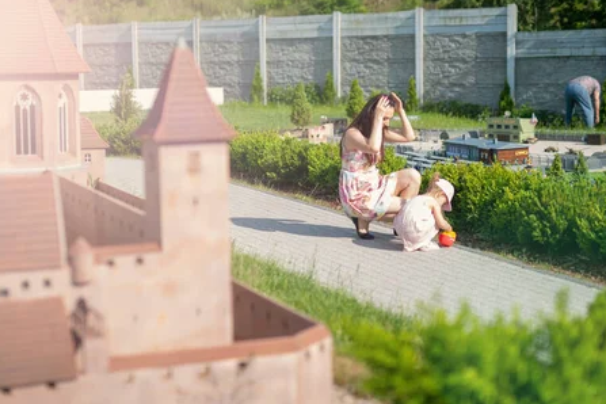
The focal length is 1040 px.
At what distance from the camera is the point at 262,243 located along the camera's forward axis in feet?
58.4

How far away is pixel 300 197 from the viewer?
73.0 feet

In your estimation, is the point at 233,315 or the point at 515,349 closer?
the point at 515,349

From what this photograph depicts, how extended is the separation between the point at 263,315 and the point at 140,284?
1743 millimetres

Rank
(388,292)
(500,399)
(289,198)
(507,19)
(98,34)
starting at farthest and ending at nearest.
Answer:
(98,34) > (507,19) > (289,198) > (388,292) > (500,399)

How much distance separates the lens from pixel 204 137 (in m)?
9.59

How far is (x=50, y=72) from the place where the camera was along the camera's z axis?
15999mm

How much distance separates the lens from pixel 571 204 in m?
16.6

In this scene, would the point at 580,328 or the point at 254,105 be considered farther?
the point at 254,105

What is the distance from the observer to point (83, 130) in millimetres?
19077

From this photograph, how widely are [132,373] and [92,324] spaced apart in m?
0.54

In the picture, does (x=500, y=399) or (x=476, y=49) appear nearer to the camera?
(x=500, y=399)

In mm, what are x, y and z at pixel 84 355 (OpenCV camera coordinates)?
(-1853, 1306, 8867)

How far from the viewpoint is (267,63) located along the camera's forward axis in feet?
148

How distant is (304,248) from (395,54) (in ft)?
81.3

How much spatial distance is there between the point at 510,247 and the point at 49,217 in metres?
9.77

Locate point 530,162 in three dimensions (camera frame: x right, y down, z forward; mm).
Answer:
(5480, -963, 25133)

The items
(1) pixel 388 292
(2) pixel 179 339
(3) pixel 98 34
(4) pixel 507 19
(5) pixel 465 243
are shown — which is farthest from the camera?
(3) pixel 98 34

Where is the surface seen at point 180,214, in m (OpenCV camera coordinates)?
(-1.13, 0.12, 9.67)

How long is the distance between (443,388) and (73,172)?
1019 cm

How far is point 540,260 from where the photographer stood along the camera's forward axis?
1683 centimetres

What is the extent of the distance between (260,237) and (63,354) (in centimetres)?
947

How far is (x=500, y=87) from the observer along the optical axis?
38.2m
